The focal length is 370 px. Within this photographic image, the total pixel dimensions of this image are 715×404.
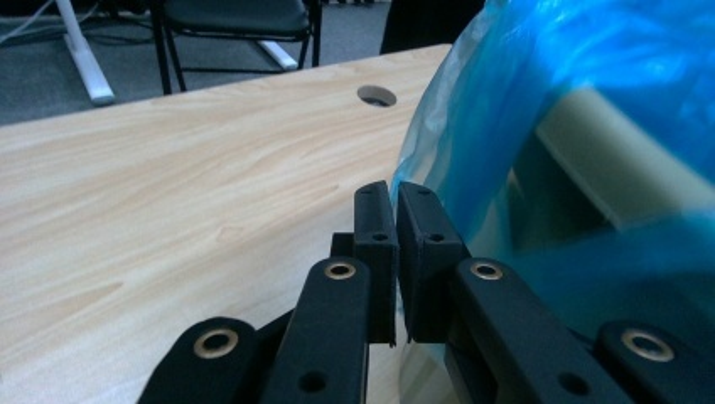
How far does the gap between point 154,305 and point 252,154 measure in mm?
157

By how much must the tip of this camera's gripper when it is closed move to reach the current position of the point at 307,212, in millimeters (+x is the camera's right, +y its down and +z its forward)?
(-50, 1, 184)

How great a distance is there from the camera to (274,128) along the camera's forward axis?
0.366m

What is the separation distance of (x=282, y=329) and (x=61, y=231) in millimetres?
260

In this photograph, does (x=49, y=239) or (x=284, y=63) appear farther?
(x=284, y=63)

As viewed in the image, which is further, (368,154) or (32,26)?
(32,26)

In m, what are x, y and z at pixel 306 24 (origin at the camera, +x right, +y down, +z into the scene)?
(-0.143, -0.495, 1.011)

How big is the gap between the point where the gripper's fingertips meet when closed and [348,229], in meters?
0.181

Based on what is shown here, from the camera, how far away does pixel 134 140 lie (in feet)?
1.045

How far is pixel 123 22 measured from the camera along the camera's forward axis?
165.7 centimetres

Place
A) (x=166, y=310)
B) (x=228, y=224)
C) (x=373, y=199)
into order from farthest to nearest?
1. (x=228, y=224)
2. (x=166, y=310)
3. (x=373, y=199)

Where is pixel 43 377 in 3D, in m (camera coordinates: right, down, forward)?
(-0.163, 0.091, 0.188)

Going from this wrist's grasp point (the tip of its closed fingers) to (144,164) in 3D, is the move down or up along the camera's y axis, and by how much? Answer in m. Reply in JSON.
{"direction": "up", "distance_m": 0.039}

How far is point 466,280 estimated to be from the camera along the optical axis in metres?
0.070

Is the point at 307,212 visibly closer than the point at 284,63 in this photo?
Yes

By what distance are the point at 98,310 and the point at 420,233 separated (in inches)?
8.74

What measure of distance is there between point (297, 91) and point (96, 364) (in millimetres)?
321

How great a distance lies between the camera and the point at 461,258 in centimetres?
7.8

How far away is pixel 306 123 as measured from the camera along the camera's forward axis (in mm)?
382

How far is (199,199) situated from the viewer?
0.287 meters

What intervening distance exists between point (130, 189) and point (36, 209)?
5.9 cm

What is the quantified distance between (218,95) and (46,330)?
0.266 metres

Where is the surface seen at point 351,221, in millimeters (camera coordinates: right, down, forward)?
(-5, 15, 300)

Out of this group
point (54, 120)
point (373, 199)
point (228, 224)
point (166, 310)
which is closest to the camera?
point (373, 199)

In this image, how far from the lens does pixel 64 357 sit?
0.643 ft

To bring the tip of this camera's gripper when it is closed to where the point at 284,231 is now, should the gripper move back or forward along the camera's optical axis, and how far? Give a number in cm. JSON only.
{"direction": "forward", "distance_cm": 16.7}

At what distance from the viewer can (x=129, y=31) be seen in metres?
1.624
